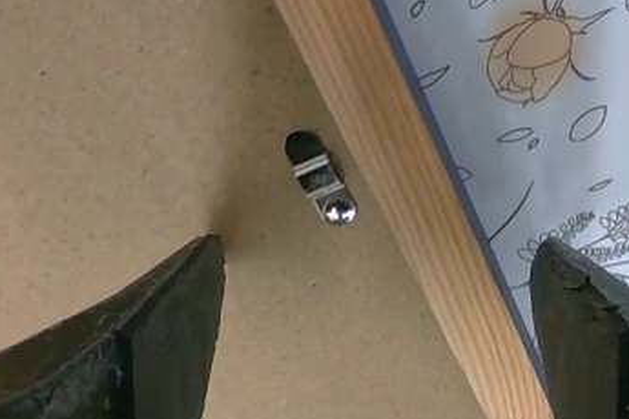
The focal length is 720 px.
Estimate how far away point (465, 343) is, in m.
0.15
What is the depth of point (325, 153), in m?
0.15
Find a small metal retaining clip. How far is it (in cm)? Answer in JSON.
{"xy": [318, 173], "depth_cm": 14.7}
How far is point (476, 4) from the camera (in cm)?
13.9
